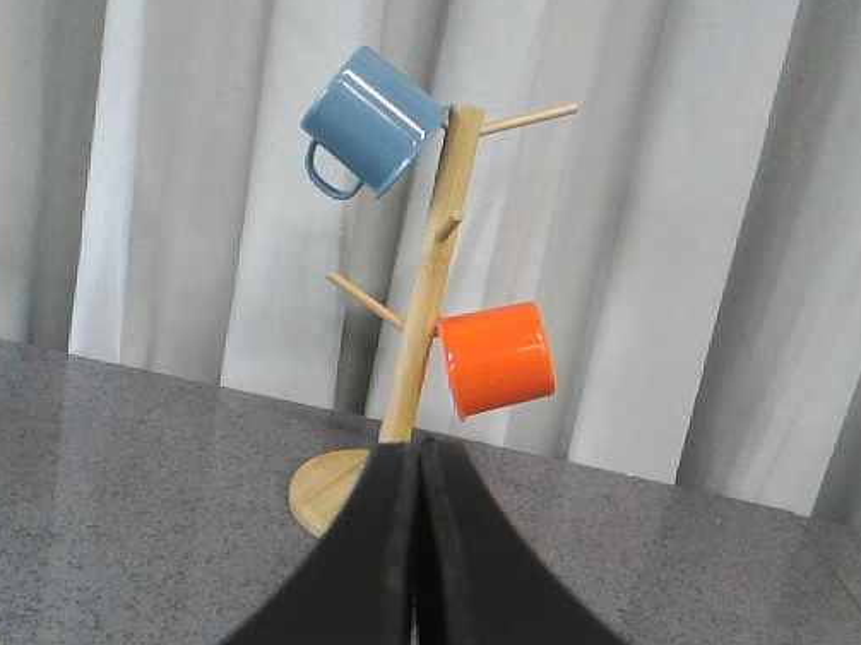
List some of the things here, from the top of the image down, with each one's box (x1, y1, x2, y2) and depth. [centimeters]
blue mug: [301, 46, 448, 200], 49.4 cm
wooden mug tree: [288, 103, 577, 537], 59.2 cm
orange mug: [436, 303, 555, 419], 54.6 cm

